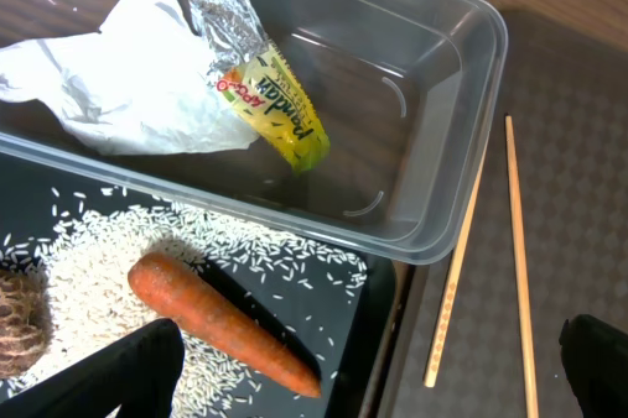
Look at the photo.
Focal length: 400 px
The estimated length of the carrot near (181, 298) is 5 inches.
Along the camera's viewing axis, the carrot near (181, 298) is 9 inches out.
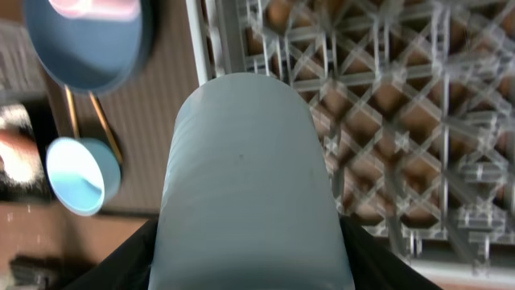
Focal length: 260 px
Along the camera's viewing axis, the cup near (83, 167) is 18 inches out.
